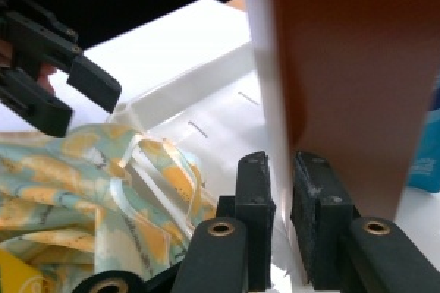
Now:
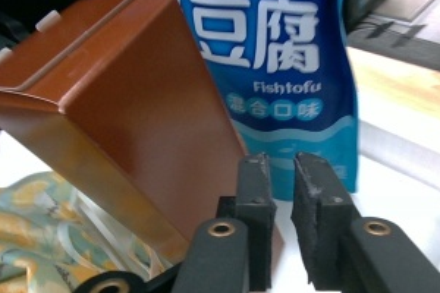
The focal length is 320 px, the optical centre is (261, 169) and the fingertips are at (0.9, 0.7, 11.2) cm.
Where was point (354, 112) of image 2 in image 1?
out of view
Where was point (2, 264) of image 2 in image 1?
[52, 209]
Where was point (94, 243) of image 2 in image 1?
[150, 204]
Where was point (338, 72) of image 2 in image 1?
out of view
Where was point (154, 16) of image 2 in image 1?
out of view
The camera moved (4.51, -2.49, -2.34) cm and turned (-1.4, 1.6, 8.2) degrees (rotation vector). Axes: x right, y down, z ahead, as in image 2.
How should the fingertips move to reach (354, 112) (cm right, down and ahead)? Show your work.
Same point in image 1: out of view, so can't triangulate
Estimated depth ~ 18.9 cm
Right of the camera = (x - centre x) * depth / focal length = (354 - 261) * 18.9 / 320 = 5.5 cm
Down from the camera = (y - centre y) * depth / focal length = (112 - 169) * 18.9 / 320 = -3.4 cm
Offset = (right, down, depth) - fingertips = (5.5, -3.4, 18.9) - (0.9, 0.7, 11.2) = (4.6, -4.1, 7.7) cm
If I closed now, would that point be between the fingertips? no
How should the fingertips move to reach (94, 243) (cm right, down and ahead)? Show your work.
Same point in image 1: (150, 204)
Lens distortion: small
With the camera's turn undone = (150, 204) rotated by (1.4, -1.6, -8.2) degrees = (146, 213)
Disparity in x = 146 - 94 = 52 px
Pixels from centre = 146 - 261 = -115 px
Depth = (focal length * move right - pixels from centre * move ahead) / disparity = (320 * 4.51 - (-115) * (-2.34)) / 52 = (1443.2 - 269.1) / 52 = 1174.1 / 52 = 22.6 cm
Right of the camera ~ -12.0 cm
Down from the camera ~ 5.3 cm
Offset = (right, down, depth) - fingertips = (-12.0, 5.3, 22.6) - (0.9, 0.7, 11.2) = (-12.9, 4.6, 11.4) cm
If I closed now, would that point be between the fingertips? no
